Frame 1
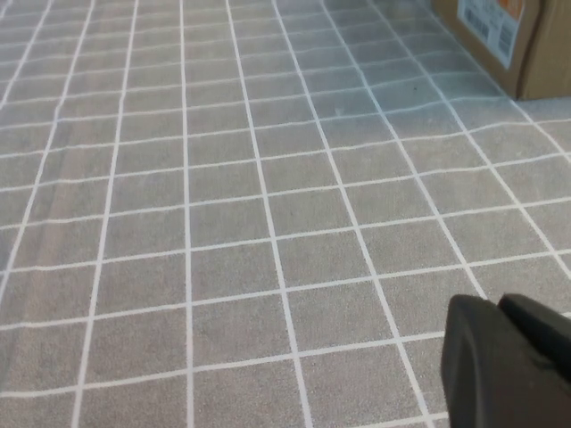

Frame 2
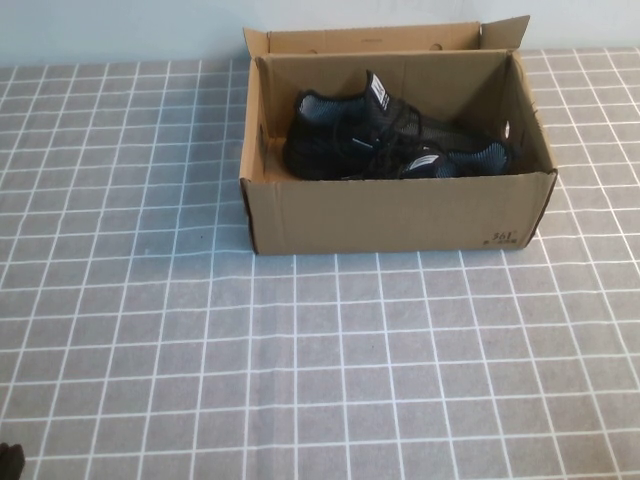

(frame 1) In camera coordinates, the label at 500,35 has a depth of 0.407 m.
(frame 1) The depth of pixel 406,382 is 0.238 m.
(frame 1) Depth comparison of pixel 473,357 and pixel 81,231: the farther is pixel 81,231.
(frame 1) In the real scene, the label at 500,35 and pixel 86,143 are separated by 0.315 m, point to point.
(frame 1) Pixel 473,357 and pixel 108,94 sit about 0.420 m from each other.
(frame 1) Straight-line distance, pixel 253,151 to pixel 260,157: 0.009 m.
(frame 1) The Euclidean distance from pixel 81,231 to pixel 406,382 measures 0.204 m.
